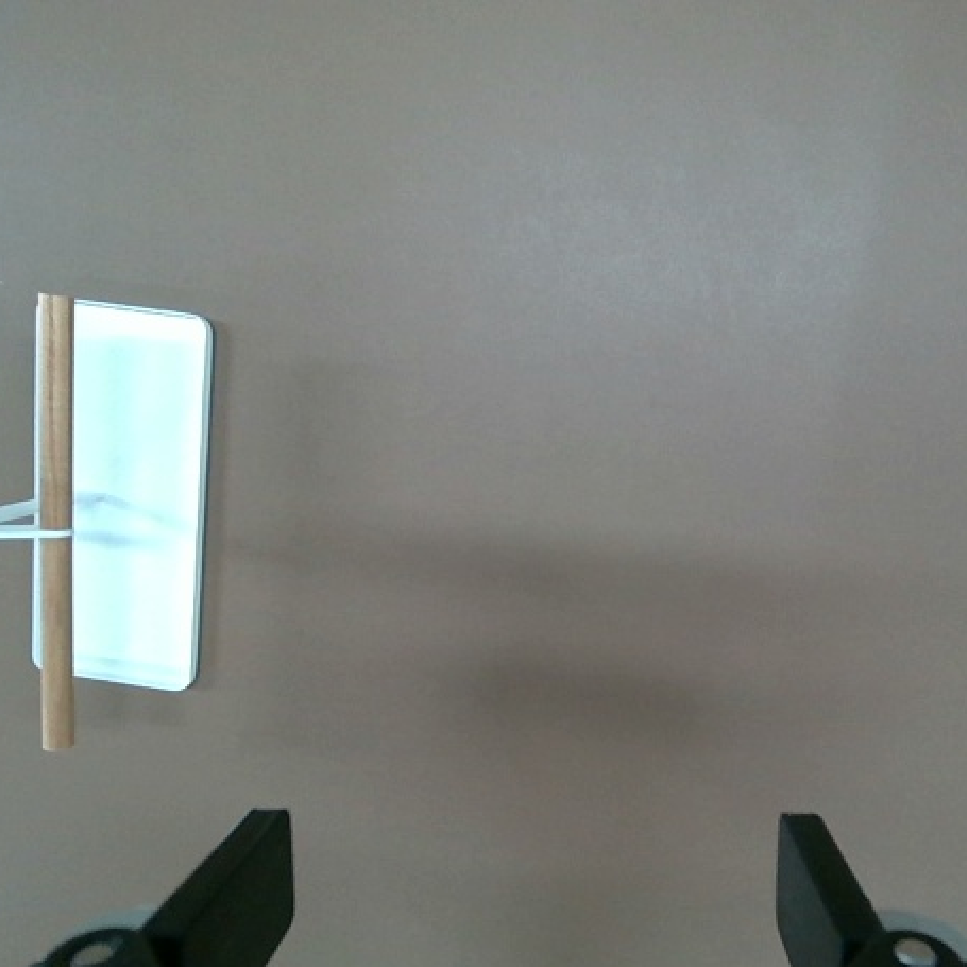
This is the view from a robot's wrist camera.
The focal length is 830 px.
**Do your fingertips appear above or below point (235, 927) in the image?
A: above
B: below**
A

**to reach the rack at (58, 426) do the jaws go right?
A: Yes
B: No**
B

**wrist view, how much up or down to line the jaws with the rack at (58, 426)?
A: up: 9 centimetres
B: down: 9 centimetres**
A

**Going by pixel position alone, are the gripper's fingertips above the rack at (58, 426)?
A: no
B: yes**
A

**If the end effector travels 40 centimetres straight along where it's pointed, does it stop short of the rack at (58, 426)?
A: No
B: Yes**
A

